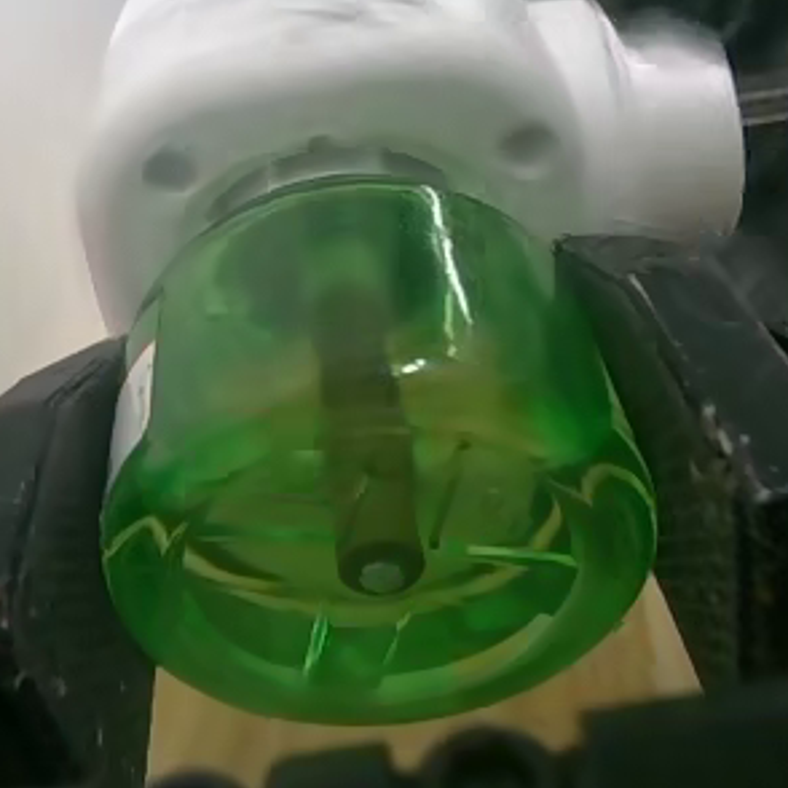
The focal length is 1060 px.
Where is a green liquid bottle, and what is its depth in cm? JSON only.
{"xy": [381, 494], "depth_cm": 8.0}
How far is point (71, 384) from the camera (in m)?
0.089
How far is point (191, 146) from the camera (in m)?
0.102
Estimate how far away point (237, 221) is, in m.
0.094
